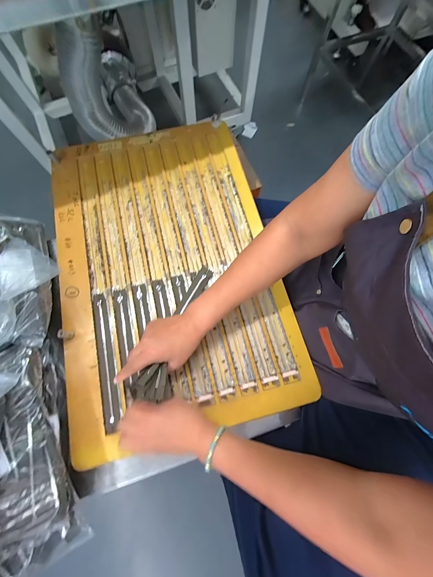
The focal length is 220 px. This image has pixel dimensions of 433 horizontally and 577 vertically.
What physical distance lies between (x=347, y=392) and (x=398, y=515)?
167mm

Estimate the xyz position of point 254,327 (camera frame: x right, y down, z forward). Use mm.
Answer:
(75, 79, 448)

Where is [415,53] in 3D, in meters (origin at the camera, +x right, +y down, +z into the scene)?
(1.354, -1.601, 1.525)

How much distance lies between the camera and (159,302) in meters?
0.46

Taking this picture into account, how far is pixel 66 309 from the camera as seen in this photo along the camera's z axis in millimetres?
449

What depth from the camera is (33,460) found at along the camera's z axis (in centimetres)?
32.5

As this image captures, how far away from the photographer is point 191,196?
1.744 feet

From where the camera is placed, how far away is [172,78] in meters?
1.24

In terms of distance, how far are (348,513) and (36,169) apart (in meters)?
1.89

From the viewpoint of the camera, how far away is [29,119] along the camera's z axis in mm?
1155

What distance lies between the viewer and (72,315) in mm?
446

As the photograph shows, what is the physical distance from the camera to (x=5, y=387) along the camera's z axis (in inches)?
12.56

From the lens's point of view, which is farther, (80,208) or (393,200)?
(80,208)

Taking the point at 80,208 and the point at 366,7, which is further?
the point at 366,7

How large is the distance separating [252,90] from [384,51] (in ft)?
3.84

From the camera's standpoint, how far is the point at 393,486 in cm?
23.0

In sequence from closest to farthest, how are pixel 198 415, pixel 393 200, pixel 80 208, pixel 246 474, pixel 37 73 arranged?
pixel 393 200 < pixel 246 474 < pixel 198 415 < pixel 80 208 < pixel 37 73

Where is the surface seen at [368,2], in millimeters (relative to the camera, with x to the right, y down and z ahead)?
(934, -1761, 1375)

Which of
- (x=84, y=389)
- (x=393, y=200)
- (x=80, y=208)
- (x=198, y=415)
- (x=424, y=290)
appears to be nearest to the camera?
(x=424, y=290)

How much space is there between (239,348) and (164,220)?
331 mm

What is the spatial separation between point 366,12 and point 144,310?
240.2 centimetres

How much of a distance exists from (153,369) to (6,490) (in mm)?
239

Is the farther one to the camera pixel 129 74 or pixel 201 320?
pixel 129 74
